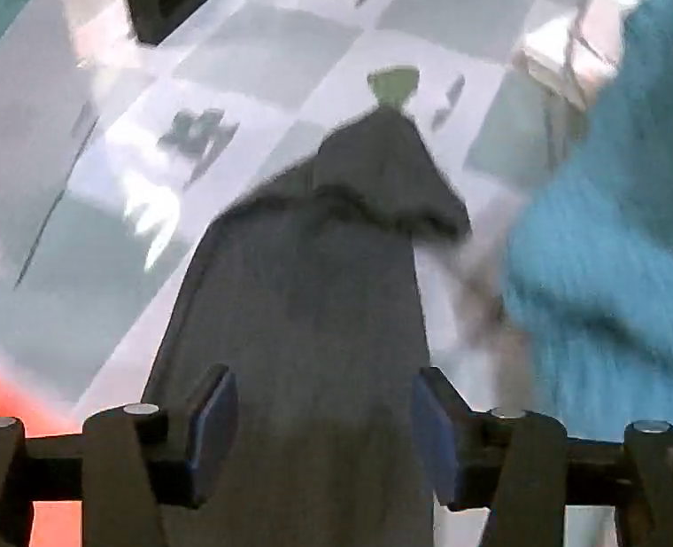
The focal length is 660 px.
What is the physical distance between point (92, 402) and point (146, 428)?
0.624 feet

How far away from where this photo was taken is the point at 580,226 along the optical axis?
0.187 metres

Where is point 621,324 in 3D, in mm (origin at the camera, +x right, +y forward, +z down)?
(80, 173, 15)

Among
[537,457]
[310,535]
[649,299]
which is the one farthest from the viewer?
[310,535]

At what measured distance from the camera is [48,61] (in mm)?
310

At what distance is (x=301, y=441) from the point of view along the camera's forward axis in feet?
0.816

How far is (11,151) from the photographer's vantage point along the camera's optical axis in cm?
28.7

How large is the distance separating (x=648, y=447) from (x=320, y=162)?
245 mm

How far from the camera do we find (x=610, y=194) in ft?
0.622

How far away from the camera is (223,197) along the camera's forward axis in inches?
13.15

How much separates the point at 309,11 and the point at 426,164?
0.641 ft

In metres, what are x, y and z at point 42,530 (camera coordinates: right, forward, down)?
(-0.116, 0.229, 0.104)

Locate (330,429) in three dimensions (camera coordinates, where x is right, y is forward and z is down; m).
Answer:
(-0.002, 0.251, 0.061)

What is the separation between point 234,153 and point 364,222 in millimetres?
91

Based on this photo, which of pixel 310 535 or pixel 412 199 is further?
pixel 412 199

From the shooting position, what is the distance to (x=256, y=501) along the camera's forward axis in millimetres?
236

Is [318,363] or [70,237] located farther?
[70,237]

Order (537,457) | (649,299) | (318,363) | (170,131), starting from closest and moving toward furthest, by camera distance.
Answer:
(537,457), (649,299), (318,363), (170,131)

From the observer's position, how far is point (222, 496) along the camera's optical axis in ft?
0.777

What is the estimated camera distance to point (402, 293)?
0.286 m

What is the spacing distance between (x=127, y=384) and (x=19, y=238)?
10.1 centimetres

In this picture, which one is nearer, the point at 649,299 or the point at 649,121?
the point at 649,299
